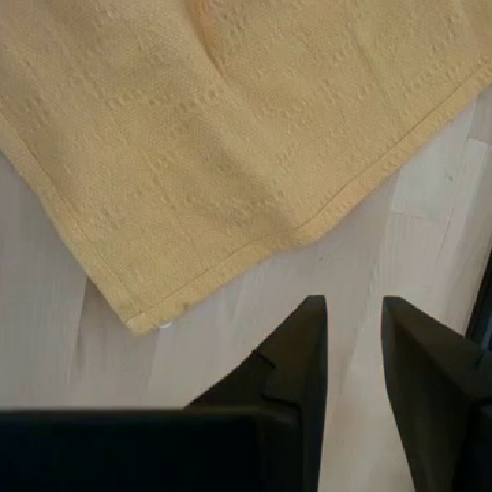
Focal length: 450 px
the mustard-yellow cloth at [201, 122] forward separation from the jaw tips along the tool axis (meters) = 0.162
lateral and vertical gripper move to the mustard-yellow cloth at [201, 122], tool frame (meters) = left: 0.072 and up: 0.032
